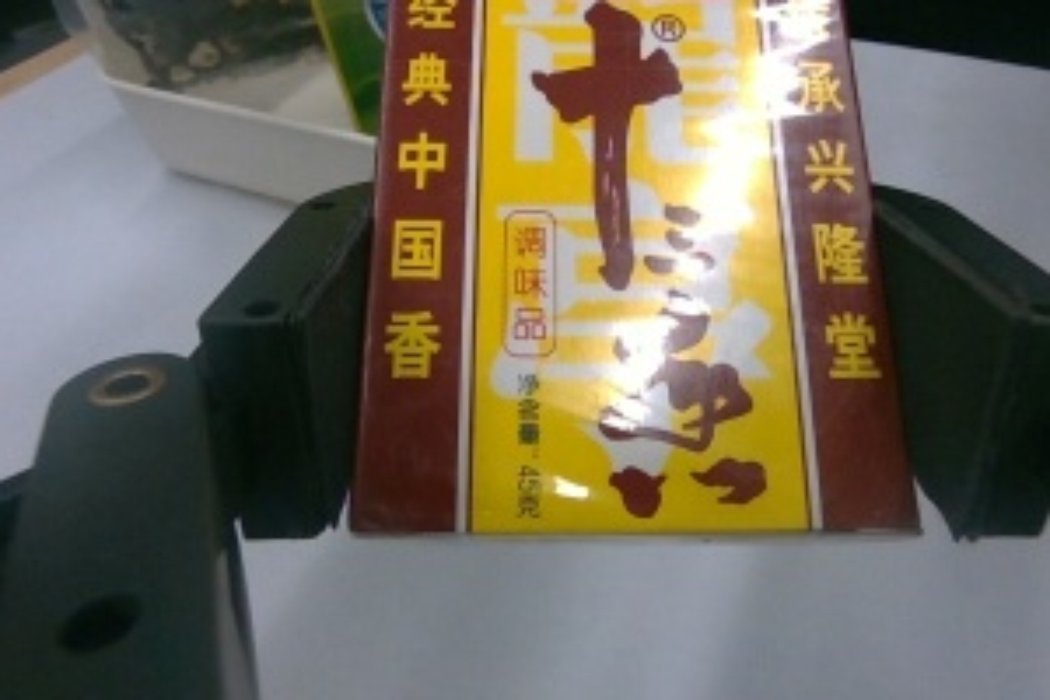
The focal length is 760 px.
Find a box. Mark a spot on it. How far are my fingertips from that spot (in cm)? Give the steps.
Where the fingertips would meet: pixel (600, 247), depth ≈ 10.8 cm
Box: pixel (631, 383), depth ≈ 7.4 cm
Ahead = object depth - fingertip depth = 7.4 - 10.8 = -3.4 cm
Right of the fingertips ≈ 0.2 cm
Down from the fingertips ≈ 1.5 cm
Total distance = sqrt(ahead^2 + right^2 + down^2) = sqrt((-3.4)^2 + 0.2^2 + 1.5^2) = 3.7 cm
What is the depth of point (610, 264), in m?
0.078
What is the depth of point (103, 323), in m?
0.267
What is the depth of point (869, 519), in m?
0.071
